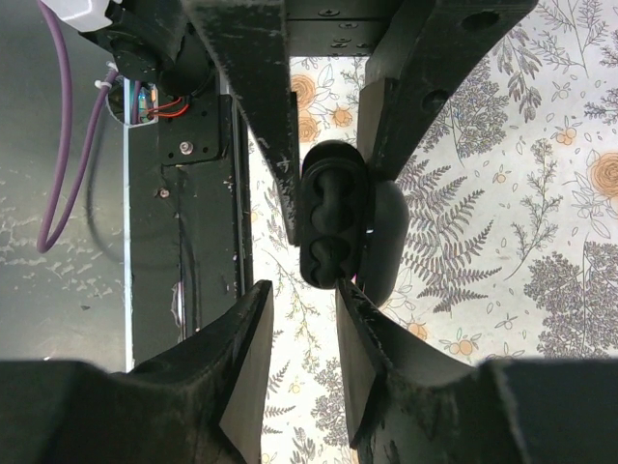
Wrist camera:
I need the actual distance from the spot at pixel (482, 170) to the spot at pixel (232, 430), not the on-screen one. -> The estimated distance from the spot at pixel (232, 430) to the spot at pixel (482, 170) is 0.37 m.
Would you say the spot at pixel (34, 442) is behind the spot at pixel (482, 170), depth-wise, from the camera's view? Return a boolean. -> false
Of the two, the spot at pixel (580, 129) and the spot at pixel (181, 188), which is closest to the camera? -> Measured from the camera, the closer of the spot at pixel (580, 129) and the spot at pixel (181, 188) is the spot at pixel (580, 129).
